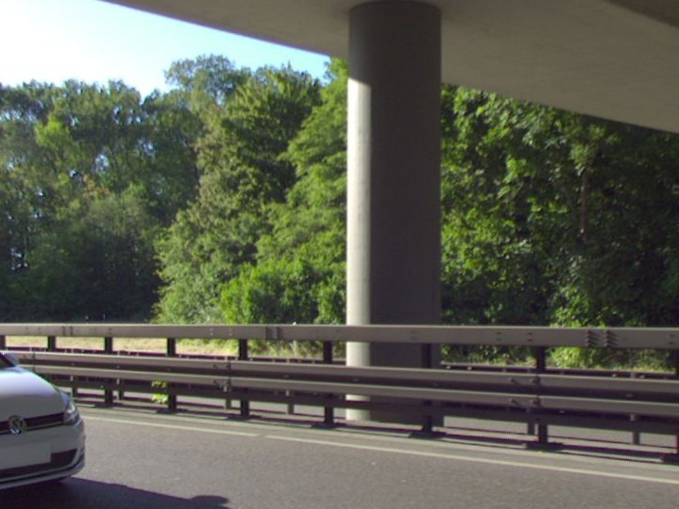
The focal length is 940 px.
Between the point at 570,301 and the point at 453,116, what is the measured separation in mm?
6377

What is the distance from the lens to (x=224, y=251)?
49344 mm

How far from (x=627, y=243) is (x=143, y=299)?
5726 cm

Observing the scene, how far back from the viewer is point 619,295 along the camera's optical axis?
2683 cm

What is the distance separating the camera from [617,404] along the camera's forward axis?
8.56 m

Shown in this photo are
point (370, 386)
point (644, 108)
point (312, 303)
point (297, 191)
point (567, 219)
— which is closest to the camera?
point (370, 386)

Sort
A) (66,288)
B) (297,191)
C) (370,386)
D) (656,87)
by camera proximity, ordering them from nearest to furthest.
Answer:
(370,386) → (656,87) → (297,191) → (66,288)

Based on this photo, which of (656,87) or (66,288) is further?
(66,288)

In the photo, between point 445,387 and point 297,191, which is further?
point 297,191

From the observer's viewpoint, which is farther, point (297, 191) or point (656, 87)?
point (297, 191)

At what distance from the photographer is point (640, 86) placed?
16281 mm

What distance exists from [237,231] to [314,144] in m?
9.06

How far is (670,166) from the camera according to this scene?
28.3 metres

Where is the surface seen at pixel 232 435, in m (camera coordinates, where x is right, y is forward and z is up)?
(-1.18, 10.21, -1.93)

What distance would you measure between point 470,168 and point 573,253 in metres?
9.29

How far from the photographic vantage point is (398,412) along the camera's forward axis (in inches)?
406

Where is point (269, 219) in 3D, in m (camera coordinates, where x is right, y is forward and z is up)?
(-3.71, 48.92, 1.72)

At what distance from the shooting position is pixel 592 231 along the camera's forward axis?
26.9 m

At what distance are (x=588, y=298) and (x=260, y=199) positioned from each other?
2605 cm

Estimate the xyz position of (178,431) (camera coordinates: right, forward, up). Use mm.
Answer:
(-1849, 10635, -1971)

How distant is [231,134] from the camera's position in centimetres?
5265

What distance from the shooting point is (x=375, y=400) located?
11.5 metres

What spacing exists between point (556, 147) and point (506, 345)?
1770cm
